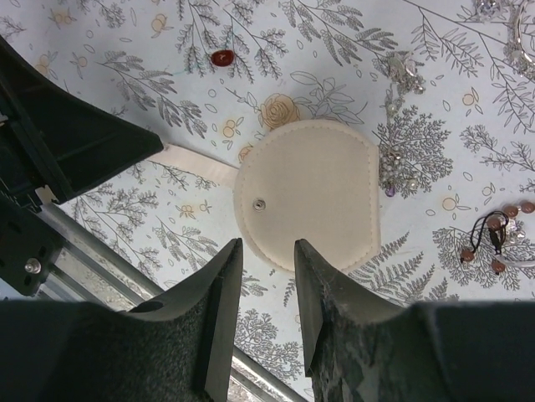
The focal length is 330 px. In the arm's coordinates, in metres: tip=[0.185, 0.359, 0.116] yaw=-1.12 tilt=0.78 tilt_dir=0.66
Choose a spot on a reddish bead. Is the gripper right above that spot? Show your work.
Reddish bead: at (223, 58)
Spot straight below the gripper: (289, 223)
Gap right in the image: about -0.054 m
Gap up in the image: about 0.115 m
Image right, in the arm's axes = (cos(yaw), sin(yaw)) = (cos(-1.12), sin(-1.12)) = (0.436, -0.900)
Image up, in the arm's axes = (-sin(yaw), cos(yaw)) = (0.900, 0.436)
Move = gap right * image right + gap up * image up = -0.054 * (0.436, -0.900) + 0.115 * (0.900, 0.436) = (0.080, 0.099) m
New position = tip + move = (0.185, 0.359) + (0.080, 0.099) = (0.265, 0.458) m
Distance to move = sqrt(0.080^2 + 0.099^2) = 0.127 m
Lined up (within 0.02 m)? 0.127 >= 0.02, so no
